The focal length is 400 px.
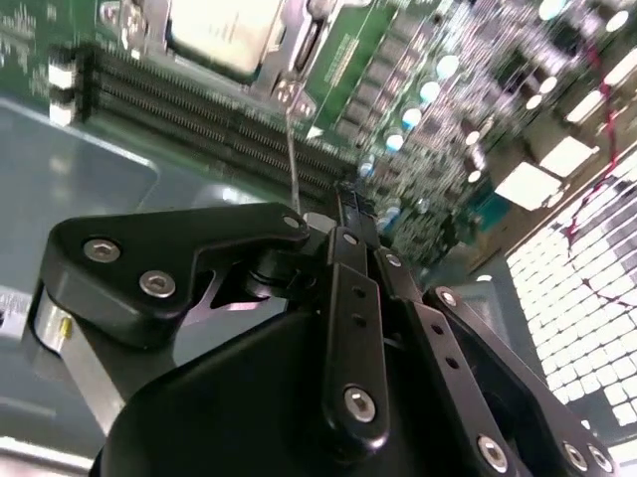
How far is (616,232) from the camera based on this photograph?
5.65 inches

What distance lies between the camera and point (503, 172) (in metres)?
0.18

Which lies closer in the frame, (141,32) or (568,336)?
(568,336)

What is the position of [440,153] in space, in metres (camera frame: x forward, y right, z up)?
(0.199, 0.062, 0.042)

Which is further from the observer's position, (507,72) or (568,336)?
(507,72)

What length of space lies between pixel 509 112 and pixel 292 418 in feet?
0.57

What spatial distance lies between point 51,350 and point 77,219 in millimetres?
26

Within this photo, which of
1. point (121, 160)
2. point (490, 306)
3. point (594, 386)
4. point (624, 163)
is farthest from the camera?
point (121, 160)

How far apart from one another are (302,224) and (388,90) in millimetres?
98

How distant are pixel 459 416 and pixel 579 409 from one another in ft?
0.32

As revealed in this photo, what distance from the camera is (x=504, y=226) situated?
20.2 cm

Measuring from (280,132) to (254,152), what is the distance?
19 mm

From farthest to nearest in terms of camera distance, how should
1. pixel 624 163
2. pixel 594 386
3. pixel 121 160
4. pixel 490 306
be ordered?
pixel 121 160 → pixel 490 306 → pixel 624 163 → pixel 594 386

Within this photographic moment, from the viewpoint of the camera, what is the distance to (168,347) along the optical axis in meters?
0.07

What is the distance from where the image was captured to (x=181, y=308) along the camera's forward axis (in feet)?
0.23

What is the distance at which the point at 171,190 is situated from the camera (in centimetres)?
21.0

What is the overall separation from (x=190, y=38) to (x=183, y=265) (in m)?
0.13

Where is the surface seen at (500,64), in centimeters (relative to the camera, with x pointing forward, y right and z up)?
(16.8, 7.9, 7.4)

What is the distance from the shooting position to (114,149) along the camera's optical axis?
210mm

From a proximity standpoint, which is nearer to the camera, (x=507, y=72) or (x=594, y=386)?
(x=594, y=386)

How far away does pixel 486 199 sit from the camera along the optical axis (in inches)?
8.24

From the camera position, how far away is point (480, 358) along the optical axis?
0.10 meters

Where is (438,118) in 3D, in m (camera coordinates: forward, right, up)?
(0.187, 0.058, 0.056)
